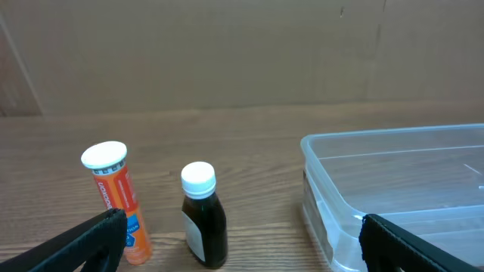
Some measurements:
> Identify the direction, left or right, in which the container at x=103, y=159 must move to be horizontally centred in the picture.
right
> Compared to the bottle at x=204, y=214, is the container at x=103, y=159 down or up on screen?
up
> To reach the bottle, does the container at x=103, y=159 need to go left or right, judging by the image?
right
